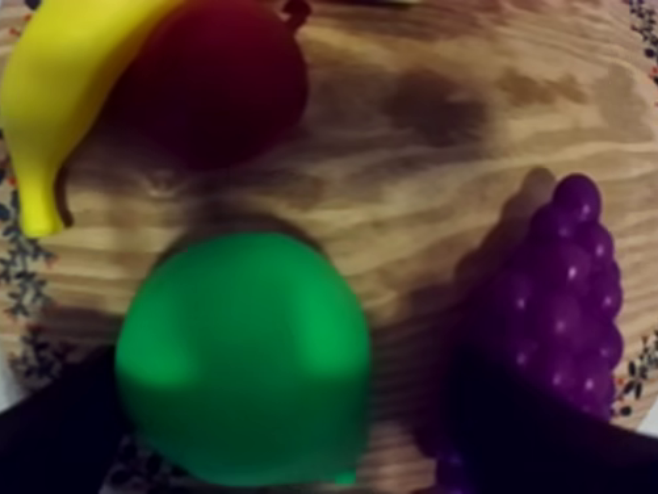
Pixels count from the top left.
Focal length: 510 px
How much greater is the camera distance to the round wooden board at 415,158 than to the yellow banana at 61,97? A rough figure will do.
The round wooden board at 415,158 is 6 centimeters farther back.
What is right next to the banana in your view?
A dark red fruit
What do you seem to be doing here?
I seem to be reaching down to pick up one of the toy fruits.
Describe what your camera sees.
A yellow banana, a dark red fruit, a round green fruit and a bunch of purple grapes, all toy-like, lie on a wood-grain surface with a floral pattern around its edge, and two dark gripper fingers show at the bottom.
